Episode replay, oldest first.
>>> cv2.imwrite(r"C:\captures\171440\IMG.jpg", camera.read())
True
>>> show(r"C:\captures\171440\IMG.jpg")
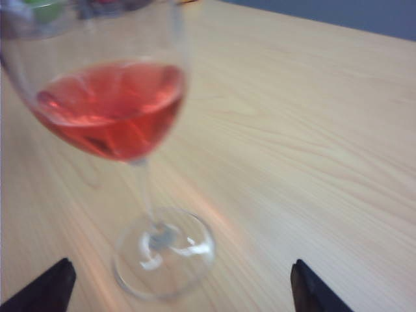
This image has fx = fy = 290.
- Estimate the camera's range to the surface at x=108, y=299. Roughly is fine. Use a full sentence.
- The picture puts the surface at x=108, y=299 at a depth of 196mm.
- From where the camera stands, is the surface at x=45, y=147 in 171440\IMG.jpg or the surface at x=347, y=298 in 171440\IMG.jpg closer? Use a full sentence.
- For the surface at x=45, y=147 in 171440\IMG.jpg versus the surface at x=347, y=298 in 171440\IMG.jpg, closer to the camera is the surface at x=347, y=298 in 171440\IMG.jpg.
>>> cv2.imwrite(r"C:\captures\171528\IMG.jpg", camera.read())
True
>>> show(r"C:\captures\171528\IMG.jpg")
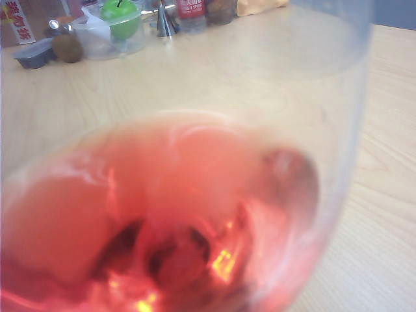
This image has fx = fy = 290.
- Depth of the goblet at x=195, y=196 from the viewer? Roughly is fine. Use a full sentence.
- The camera is separated from the goblet at x=195, y=196 by 261mm.
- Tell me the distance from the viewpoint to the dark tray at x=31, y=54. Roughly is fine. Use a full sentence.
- The distance between the camera and the dark tray at x=31, y=54 comes out to 730mm.
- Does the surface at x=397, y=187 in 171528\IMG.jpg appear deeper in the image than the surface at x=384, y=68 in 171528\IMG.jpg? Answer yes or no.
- No
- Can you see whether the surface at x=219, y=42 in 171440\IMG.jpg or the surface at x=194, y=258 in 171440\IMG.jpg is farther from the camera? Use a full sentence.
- In terms of distance to the camera, between the surface at x=219, y=42 in 171440\IMG.jpg and the surface at x=194, y=258 in 171440\IMG.jpg the larger belongs to the surface at x=219, y=42 in 171440\IMG.jpg.
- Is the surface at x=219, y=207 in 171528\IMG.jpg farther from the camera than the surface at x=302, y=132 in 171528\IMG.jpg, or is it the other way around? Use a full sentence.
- Seen from the camera, of the surface at x=219, y=207 in 171528\IMG.jpg and the surface at x=302, y=132 in 171528\IMG.jpg the further one is the surface at x=302, y=132 in 171528\IMG.jpg.
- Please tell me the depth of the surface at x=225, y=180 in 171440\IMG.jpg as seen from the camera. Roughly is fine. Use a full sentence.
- The camera depth at the surface at x=225, y=180 in 171440\IMG.jpg is 278mm.
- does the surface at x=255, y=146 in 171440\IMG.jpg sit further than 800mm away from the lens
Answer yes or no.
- No
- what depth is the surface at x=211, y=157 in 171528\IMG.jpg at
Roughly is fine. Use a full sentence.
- The surface at x=211, y=157 in 171528\IMG.jpg has a depth from the camera of 307mm.
